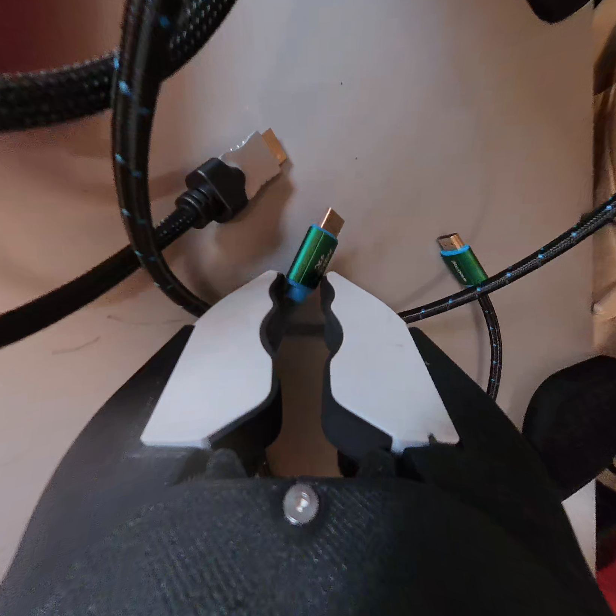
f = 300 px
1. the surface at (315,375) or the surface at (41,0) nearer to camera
The surface at (41,0), it seems.
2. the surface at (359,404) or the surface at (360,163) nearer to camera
The surface at (359,404), it seems.
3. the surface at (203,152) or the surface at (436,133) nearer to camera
The surface at (203,152), it seems.
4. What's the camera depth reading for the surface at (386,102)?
0.158m or so.
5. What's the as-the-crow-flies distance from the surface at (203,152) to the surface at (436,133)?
Estimated: 0.138m.
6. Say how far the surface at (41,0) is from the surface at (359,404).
approx 0.157m
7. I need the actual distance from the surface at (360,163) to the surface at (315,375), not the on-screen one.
Close to 0.116m.
